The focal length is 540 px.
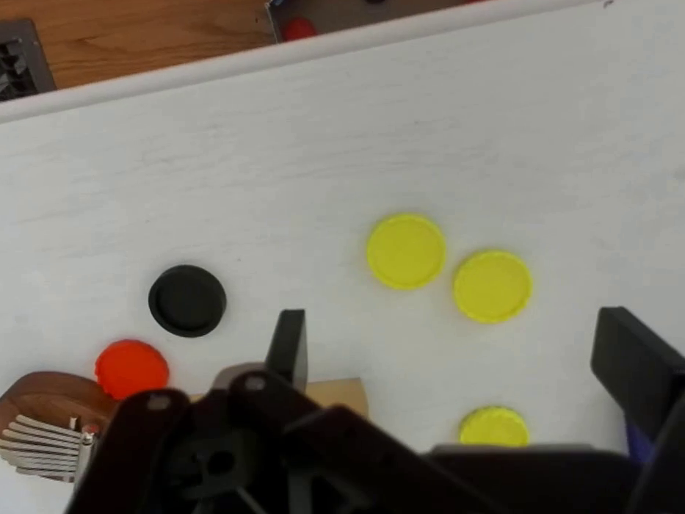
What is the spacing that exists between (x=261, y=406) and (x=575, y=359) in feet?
0.562

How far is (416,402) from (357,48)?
0.505ft

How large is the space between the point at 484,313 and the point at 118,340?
0.530 feet

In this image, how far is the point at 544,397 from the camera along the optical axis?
0.790 feet

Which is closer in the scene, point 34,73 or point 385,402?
point 385,402

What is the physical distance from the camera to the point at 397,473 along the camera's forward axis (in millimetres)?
81

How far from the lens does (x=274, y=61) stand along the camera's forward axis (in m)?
0.193

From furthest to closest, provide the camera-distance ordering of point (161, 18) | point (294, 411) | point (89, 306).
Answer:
point (161, 18)
point (89, 306)
point (294, 411)

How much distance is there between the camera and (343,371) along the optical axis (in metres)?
0.242

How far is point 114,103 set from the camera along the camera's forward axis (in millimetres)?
202

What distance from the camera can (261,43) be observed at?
804 millimetres

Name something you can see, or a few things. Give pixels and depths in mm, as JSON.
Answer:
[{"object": "round black disc", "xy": [187, 299], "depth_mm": 229}, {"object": "round yellow plastic disc", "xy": [407, 251], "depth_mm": 212}, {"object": "red disc", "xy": [132, 368], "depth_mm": 244}, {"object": "white table", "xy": [291, 176], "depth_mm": 207}]

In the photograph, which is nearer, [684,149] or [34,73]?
[684,149]

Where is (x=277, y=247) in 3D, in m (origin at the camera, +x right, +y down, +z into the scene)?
(-0.026, -0.004, 0.220)

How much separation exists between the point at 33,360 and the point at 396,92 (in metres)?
0.204

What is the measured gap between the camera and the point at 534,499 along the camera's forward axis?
0.083 m

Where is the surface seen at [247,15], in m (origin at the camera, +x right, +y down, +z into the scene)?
(-0.138, -0.352, 0.790)

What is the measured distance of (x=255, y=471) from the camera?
0.382 ft
